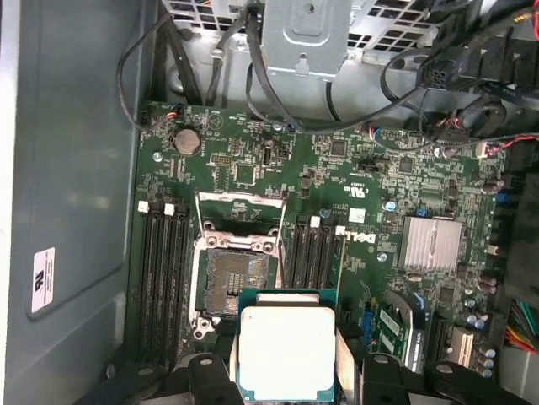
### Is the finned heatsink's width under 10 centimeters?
Yep

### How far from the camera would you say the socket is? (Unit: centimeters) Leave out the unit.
28.1

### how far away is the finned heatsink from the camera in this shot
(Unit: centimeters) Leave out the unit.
27.7

